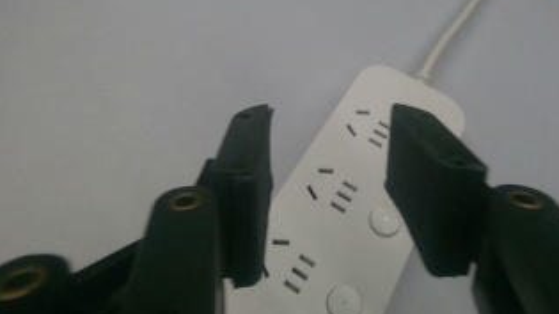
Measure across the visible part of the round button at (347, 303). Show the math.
True size ≈ 1.4 cm
Edges: (327, 303), (361, 303)
Size in the image = 361 − 327 = 34 px
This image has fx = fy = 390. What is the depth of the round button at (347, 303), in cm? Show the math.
Depth = focal length × true size / size in the image = 390 × 1.4 / 34 = 16.1 cm
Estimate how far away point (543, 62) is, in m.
0.29
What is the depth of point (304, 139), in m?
0.24
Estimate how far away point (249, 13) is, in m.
0.29
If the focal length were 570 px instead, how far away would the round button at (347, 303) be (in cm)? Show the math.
Depth = focal length × true size / size in the image = 570 × 1.4 / 34 = 23.5 cm
